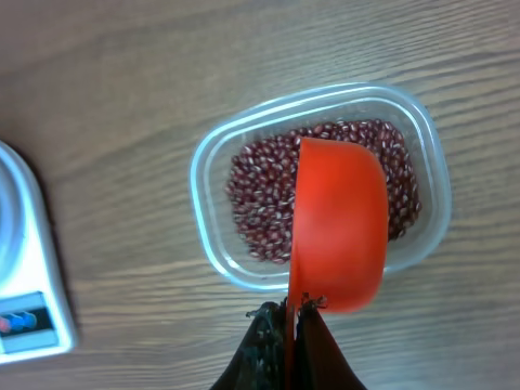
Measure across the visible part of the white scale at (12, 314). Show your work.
True size ≈ 19.8 cm
Opposite edges: (14, 152), (14, 361)
Apparent size = 361 - 152 = 209 px
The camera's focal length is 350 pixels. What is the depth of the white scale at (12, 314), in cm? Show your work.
Distance from the camera = focal length * true size / apparent size = 350 * 19.8 / 209 = 33.2 cm
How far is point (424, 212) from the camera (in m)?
0.228
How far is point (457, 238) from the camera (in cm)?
27.1
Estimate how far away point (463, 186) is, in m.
0.269
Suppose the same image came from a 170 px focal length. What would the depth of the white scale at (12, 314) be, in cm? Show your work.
Distance from the camera = focal length * true size / apparent size = 170 * 19.8 / 209 = 16.1 cm
